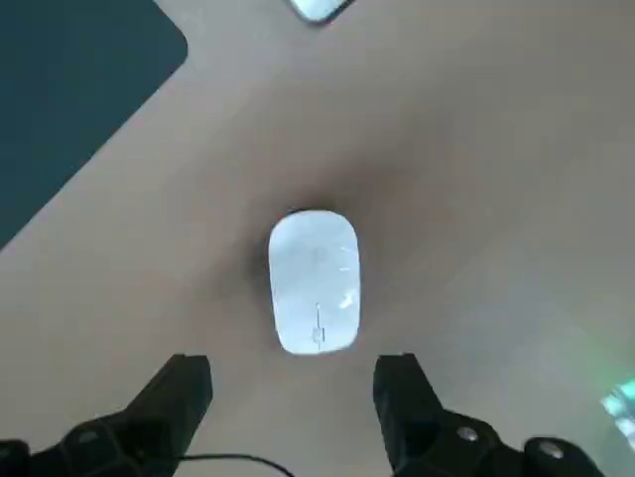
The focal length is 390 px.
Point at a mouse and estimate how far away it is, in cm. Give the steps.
Position in the image: (314, 253)
Edge pixels: (271, 285), (359, 278)
Size in the image = √((359 − 271)² + (285 − 278)²) = 88 px
True size ≈ 5.5 cm
Distance = focal length × true size / size in the image = 390 × 5.5 / 88 = 24.4 cm
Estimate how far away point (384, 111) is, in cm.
22.7
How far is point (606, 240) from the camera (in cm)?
28.1
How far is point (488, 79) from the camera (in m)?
0.225
